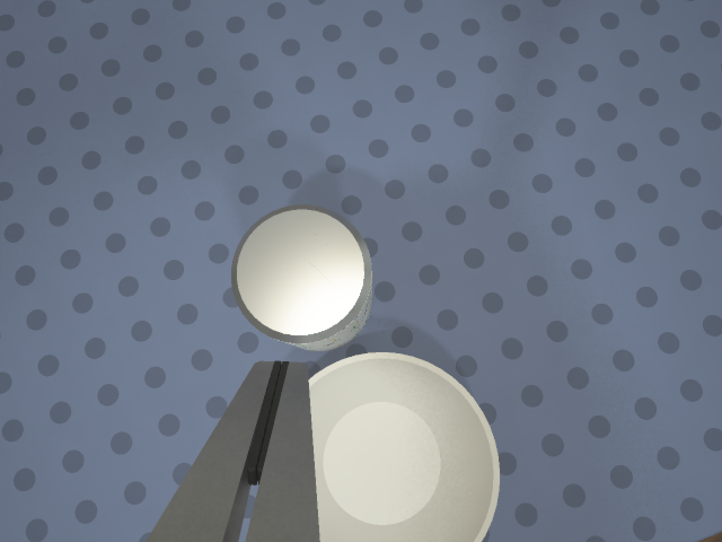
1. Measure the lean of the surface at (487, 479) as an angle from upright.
about 39°
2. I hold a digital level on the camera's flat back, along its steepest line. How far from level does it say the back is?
about 11°
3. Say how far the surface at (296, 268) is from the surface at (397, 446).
about 6.1 inches
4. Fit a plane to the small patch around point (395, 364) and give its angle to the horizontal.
about 50°
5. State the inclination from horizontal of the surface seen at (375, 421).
about 0°
